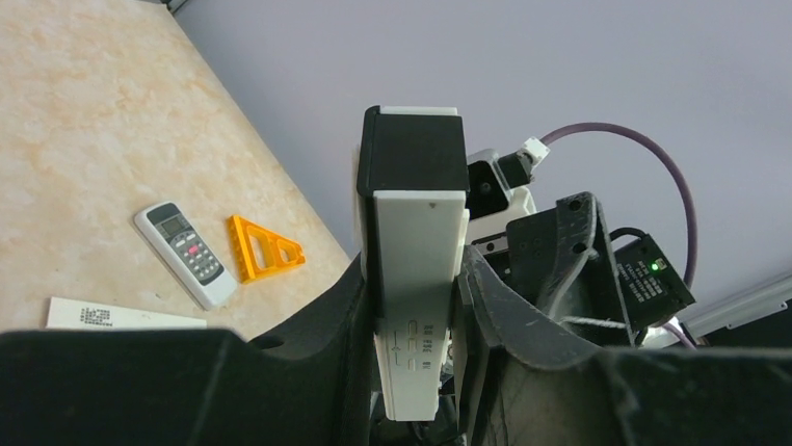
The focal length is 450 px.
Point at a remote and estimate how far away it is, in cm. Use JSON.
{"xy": [164, 226], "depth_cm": 50.1}
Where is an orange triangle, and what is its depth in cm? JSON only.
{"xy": [276, 244], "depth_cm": 65.7}
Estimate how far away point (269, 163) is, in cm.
78.3
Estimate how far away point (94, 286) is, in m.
0.415
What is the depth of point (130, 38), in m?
0.645
